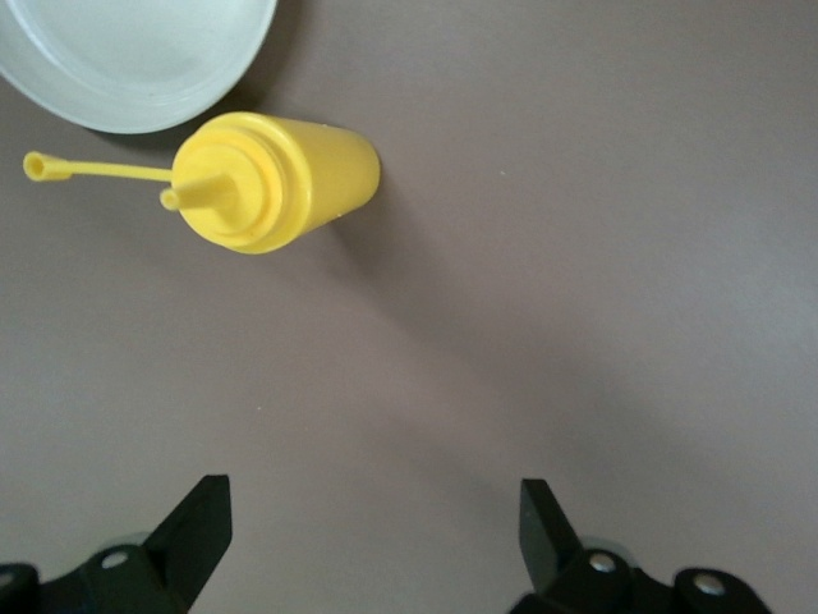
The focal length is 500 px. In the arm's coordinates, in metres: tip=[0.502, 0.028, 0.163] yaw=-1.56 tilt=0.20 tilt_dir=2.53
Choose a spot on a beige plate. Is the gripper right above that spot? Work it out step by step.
Beige plate: at (128, 63)
Where the gripper would land: (423, 330)
Gap right in the picture ≈ -0.173 m
Gap up in the picture ≈ 0.163 m
Picture right, in the arm's axes = (cos(yaw), sin(yaw)) = (cos(-1.56), sin(-1.56)) = (0.011, -1.000)
Picture up, in the arm's axes = (-sin(yaw), cos(yaw)) = (1.000, 0.011)
Move = gap right × picture right + gap up × picture up = -0.173 × (0.011, -1.000) + 0.163 × (1.000, 0.011) = (0.161, 0.175) m
Target = tip + move = (0.502, 0.028) + (0.161, 0.175) = (0.663, 0.203) m
Length of the move = √(0.161² + 0.175²) = 0.238 m
Lined up (within 0.02 m)? 0.238 ≥ 0.02, so no
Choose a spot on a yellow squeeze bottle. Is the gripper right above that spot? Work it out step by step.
Yellow squeeze bottle: at (275, 181)
Where the gripper would land: (423, 330)
Gap right in the picture ≈ -0.034 m
Gap up in the picture ≈ 0.098 m
Picture right, in the arm's axes = (cos(yaw), sin(yaw)) = (cos(-1.56), sin(-1.56)) = (0.011, -1.000)
Picture up, in the arm's axes = (-sin(yaw), cos(yaw)) = (1.000, 0.011)
Move = gap right × picture right + gap up × picture up = -0.034 × (0.011, -1.000) + 0.098 × (1.000, 0.011) = (0.098, 0.035) m
Target = tip + move = (0.502, 0.028) + (0.098, 0.035) = (0.600, 0.063) m
Length of the move = √(0.098² + 0.035²) = 0.104 m
Lined up (within 0.02 m)? 0.104 ≥ 0.02, so no
